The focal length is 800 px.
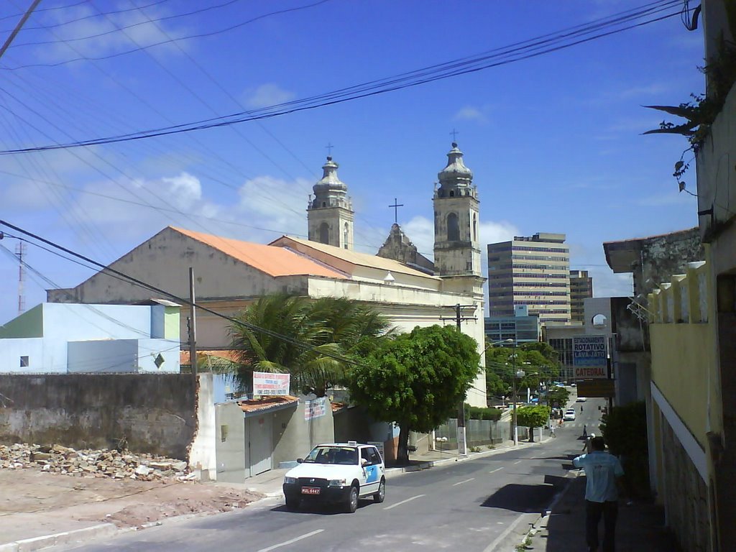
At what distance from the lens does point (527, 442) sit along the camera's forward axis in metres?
60.5

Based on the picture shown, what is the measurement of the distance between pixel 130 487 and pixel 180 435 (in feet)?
7.41

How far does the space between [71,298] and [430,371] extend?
25.3 m

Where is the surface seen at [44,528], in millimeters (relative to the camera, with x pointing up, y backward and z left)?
(-4067, -12828, 5213)

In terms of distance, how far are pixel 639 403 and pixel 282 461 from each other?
521 inches

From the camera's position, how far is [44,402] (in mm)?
21266

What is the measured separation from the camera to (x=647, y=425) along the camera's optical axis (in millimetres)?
16516

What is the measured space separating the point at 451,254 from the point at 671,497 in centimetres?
5689

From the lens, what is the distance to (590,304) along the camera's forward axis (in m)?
26.7

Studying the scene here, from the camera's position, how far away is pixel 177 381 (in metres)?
19.9

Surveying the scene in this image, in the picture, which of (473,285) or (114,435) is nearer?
(114,435)

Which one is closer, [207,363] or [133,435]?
[133,435]

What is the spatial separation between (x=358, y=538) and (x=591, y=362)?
32.7 feet

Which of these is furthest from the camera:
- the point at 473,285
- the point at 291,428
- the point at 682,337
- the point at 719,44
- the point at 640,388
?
the point at 473,285

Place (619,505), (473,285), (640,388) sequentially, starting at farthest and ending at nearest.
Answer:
(473,285), (640,388), (619,505)

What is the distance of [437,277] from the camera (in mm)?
67375

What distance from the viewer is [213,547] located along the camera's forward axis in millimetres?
11781

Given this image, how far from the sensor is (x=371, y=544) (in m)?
12.4

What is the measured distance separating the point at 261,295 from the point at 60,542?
94.7 feet

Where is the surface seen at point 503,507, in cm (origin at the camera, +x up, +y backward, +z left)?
(-528, -1822, -310)

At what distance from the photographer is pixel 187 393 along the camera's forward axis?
19.7m

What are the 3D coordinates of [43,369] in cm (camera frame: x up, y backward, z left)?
(-358, -3041, 1238)

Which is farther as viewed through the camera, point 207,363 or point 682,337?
point 207,363
